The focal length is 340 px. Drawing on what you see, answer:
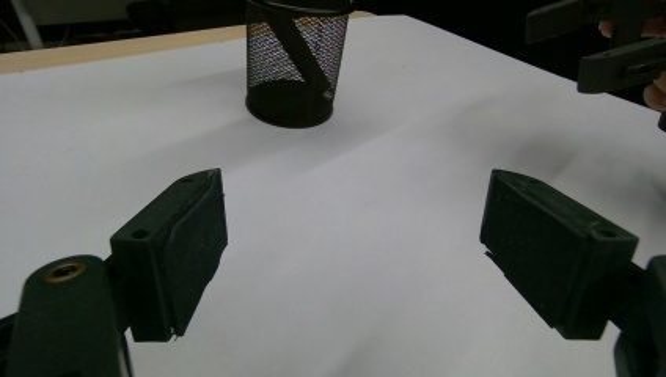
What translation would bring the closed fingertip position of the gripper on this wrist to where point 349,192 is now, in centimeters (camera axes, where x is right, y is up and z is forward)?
(0.3, -0.1, 14.0)

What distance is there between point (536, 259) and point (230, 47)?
1.378ft

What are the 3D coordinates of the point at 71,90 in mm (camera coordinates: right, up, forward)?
(-226, 85, 293)

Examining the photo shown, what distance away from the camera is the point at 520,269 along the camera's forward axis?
8.7 cm

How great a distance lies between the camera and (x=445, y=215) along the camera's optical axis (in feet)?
0.81

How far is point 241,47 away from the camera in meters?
0.42

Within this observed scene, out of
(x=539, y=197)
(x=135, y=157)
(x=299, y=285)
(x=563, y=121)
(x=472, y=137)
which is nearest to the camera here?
(x=539, y=197)

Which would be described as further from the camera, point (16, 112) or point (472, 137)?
point (472, 137)

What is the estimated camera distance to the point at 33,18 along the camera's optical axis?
124.2 centimetres

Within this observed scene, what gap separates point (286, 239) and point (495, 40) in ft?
4.16

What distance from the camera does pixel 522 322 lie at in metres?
0.19

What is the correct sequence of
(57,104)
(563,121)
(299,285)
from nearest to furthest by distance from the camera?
(299,285) < (57,104) < (563,121)

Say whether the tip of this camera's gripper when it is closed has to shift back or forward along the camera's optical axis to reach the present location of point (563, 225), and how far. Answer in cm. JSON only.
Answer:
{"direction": "back", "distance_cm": 3.8}

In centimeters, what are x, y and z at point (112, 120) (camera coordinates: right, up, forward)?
(-17.7, 5.5, 27.1)

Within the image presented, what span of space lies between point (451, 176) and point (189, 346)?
0.23 metres

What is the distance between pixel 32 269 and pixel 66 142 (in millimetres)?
113

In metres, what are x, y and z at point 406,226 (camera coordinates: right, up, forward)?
(0.050, -0.026, 0.234)

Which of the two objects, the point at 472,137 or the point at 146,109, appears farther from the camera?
the point at 472,137

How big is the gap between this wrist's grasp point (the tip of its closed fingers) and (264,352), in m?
0.10

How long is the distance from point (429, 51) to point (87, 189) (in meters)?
0.48

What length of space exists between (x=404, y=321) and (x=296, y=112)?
0.622ft

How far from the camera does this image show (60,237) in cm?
18.6

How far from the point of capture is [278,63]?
0.27 metres

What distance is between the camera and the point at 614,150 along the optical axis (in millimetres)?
371

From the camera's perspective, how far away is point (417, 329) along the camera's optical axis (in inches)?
7.07

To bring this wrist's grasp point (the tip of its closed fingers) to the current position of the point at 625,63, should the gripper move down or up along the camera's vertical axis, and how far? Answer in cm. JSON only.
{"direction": "up", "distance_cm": 7.5}

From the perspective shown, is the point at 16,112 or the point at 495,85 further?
the point at 495,85
